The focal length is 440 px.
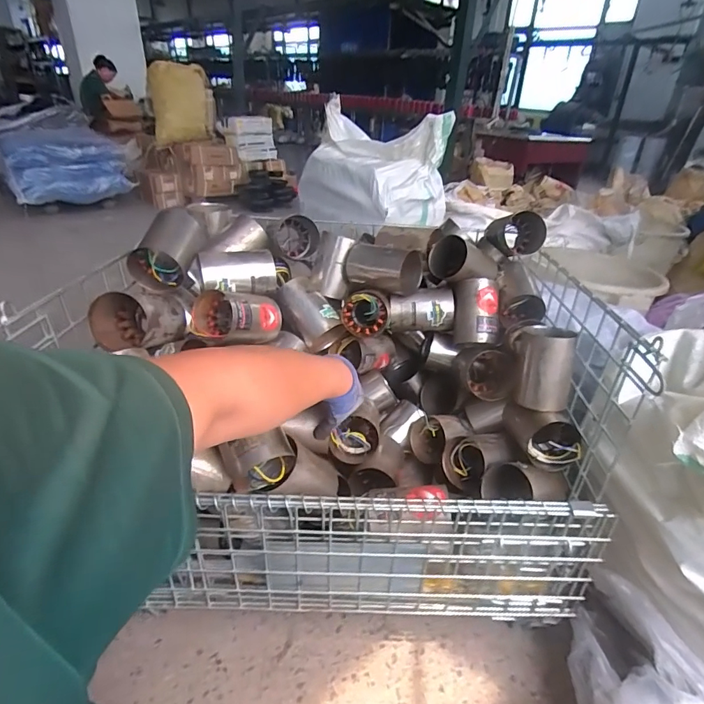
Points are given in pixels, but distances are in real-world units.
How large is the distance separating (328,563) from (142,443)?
1.685 ft

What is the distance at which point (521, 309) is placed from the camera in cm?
89.9

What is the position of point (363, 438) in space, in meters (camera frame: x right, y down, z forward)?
(0.022, 0.153, 0.790)

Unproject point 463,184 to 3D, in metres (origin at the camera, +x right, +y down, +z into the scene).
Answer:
(0.459, -0.688, 1.773)

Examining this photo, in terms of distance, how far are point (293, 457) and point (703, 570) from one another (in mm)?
566

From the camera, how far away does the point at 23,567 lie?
184 millimetres

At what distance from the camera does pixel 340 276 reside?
94.2 cm

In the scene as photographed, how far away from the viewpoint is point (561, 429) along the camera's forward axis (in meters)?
0.737

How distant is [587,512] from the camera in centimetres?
62.3

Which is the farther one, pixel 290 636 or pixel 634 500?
pixel 290 636

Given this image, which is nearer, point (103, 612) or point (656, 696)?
point (103, 612)

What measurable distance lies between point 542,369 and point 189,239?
66.1 centimetres

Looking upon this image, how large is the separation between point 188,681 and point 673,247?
7.906ft

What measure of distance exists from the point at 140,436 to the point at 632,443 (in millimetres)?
686

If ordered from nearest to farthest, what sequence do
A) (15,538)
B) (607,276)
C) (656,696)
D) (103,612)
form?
(15,538), (103,612), (656,696), (607,276)

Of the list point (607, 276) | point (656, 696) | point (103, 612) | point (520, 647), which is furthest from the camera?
point (607, 276)

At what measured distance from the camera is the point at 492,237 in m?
0.931

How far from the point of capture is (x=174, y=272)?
2.572 feet

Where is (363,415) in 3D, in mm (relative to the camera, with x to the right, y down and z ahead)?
(22, 113, 800)

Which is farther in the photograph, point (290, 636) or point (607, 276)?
point (607, 276)

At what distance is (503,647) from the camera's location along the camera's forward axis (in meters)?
0.823

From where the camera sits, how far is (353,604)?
0.744m

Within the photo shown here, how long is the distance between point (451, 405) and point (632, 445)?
1.192 ft
